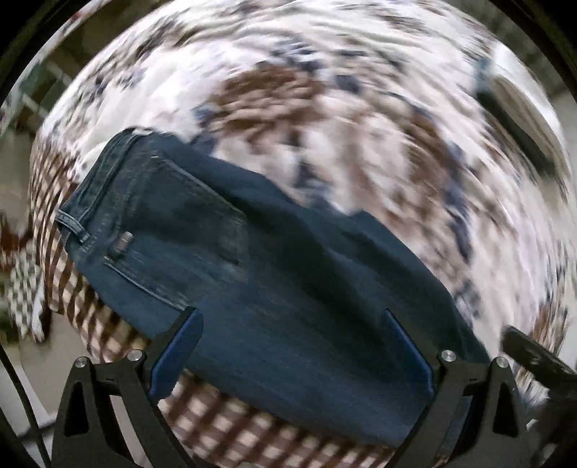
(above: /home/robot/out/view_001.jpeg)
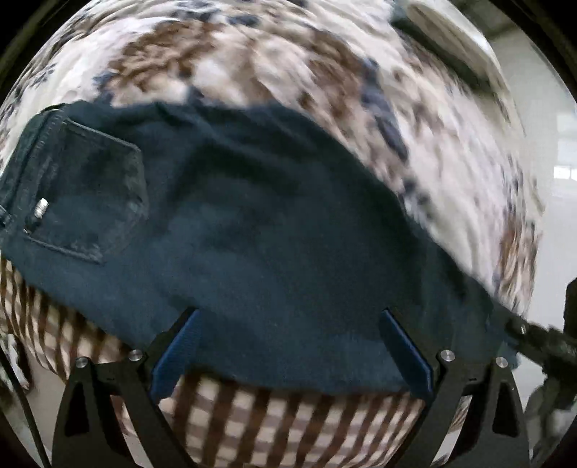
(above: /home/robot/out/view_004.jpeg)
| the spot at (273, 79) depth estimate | 178 mm |
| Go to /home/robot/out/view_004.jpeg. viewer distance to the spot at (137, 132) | 132 mm |
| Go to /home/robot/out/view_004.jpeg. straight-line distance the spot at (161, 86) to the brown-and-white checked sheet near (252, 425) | 336 mm |
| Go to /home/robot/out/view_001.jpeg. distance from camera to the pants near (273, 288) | 172 mm |
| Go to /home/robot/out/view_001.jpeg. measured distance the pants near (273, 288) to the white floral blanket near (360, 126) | 191 mm |
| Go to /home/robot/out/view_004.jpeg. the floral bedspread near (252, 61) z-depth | 173 mm |
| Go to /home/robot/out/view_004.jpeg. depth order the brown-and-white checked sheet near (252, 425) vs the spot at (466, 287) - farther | The spot at (466, 287) |
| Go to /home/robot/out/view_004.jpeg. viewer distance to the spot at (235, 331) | 145 mm |
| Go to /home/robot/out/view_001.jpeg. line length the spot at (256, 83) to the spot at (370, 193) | 195 mm |
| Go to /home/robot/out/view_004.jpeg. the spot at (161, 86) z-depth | 154 mm |
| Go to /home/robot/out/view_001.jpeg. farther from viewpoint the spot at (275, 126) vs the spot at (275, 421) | The spot at (275, 126) |
